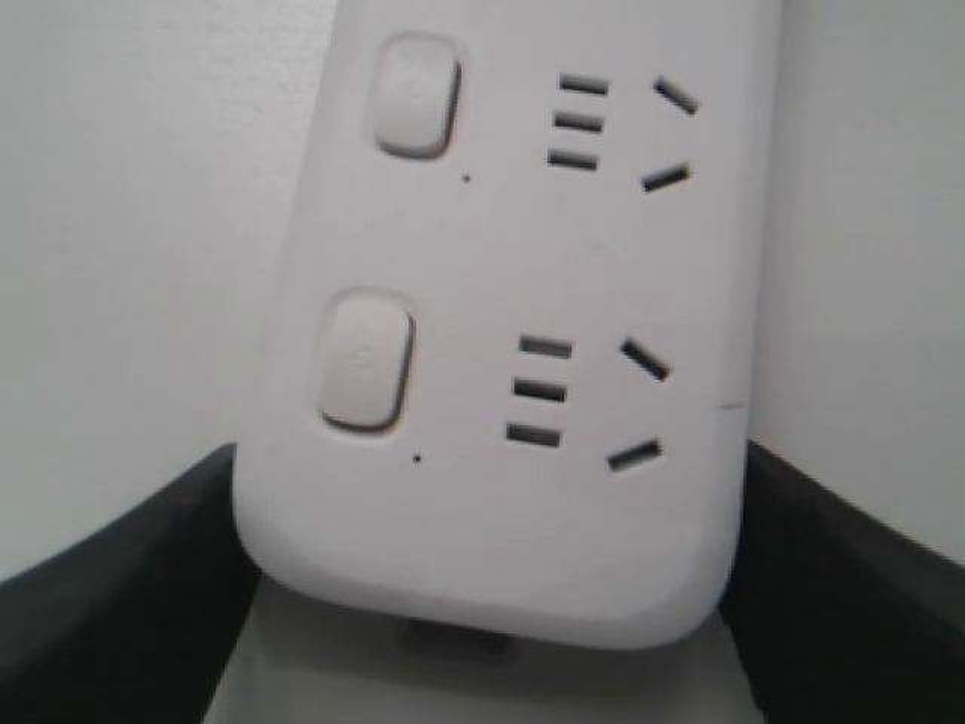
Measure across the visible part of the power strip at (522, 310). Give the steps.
Actual span ≈ 6.5 cm
Endpoints: (276, 291), (753, 329)
Span in the image = √((753 − 276)² + (329 − 291)²) = 479 px
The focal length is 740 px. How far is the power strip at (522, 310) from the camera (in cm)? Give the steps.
Distance from the camera = focal length × actual span / span in the image = 740 × 6.5 / 479 = 10.0 cm
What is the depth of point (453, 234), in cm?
10.1
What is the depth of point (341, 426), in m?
0.097
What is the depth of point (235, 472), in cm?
9.8
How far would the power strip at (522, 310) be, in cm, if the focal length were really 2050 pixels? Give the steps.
Distance from the camera = focal length × actual span / span in the image = 2050 × 6.5 / 479 = 27.8 cm
